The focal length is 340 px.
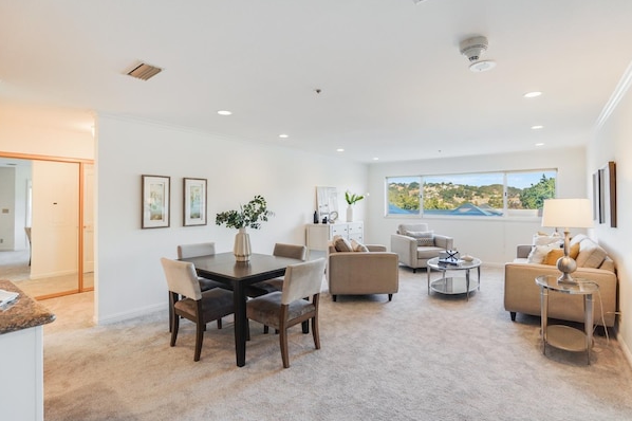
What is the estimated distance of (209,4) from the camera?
1723mm

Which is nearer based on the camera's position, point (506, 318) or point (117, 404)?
point (117, 404)

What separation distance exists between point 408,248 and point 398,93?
3.96 m

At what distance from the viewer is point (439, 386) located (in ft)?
8.28

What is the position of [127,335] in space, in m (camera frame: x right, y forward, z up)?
(-1.94, 3.46, -1.28)

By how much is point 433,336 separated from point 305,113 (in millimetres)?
2748

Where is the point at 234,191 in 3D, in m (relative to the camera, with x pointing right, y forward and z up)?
(-1.27, 5.23, 0.29)

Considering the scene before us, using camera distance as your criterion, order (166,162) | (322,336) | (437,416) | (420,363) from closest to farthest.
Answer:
(437,416) → (420,363) → (322,336) → (166,162)

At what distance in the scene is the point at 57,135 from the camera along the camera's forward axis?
4.79 meters

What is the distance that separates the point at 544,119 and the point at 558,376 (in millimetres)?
3005

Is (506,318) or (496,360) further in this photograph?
(506,318)

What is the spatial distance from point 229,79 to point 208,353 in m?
2.40

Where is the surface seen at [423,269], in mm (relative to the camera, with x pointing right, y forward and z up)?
(2101, 6691, -1144)

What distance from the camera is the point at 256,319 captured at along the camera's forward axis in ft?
9.74

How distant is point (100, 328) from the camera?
3.68 meters

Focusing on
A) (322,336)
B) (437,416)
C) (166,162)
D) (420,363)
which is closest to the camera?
(437,416)

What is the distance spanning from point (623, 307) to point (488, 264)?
4170mm

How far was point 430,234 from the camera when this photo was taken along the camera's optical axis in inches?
280

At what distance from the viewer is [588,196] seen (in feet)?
20.3

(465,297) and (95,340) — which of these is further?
(465,297)

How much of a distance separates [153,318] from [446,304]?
3.67 meters

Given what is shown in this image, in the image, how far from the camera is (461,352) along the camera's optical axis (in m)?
3.08

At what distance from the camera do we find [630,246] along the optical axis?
290 centimetres
